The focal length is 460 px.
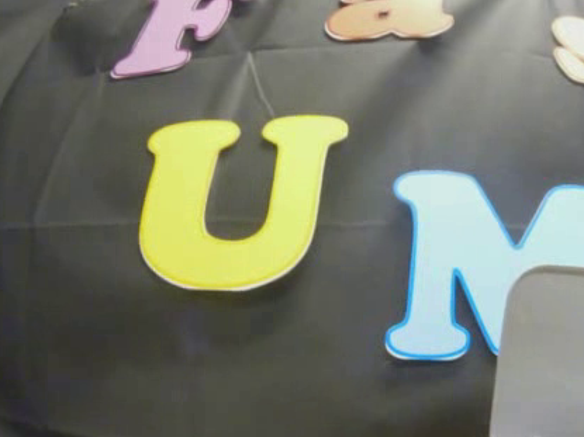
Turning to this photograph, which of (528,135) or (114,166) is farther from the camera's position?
(114,166)

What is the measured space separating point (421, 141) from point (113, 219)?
615mm

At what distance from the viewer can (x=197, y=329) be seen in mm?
757

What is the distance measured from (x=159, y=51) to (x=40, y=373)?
2.838ft

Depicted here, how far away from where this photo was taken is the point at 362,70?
883 mm

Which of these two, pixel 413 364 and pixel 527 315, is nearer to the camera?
pixel 527 315

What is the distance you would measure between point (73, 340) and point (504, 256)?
2.732 ft

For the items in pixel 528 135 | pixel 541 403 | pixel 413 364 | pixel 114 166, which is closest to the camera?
pixel 541 403

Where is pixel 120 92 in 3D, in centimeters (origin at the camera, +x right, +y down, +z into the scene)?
(-43.7, -37.5, 102.7)

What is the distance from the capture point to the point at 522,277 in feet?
1.253

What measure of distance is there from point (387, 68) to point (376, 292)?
0.524 m

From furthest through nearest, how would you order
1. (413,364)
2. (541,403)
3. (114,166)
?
(114,166)
(413,364)
(541,403)

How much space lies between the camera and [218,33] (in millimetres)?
1025

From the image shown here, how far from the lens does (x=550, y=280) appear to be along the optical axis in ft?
1.239

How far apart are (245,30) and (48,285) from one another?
76.2 centimetres

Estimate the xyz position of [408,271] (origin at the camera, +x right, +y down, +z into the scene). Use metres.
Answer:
(0.188, 0.096, 0.704)

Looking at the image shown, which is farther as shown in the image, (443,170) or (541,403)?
(443,170)

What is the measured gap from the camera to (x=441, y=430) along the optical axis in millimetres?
599

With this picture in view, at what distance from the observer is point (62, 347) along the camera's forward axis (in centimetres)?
81.9

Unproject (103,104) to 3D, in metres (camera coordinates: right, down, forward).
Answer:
(-0.478, -0.344, 1.026)

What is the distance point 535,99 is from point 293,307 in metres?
0.650

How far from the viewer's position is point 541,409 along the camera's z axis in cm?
35.3

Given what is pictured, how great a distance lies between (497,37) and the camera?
0.859m
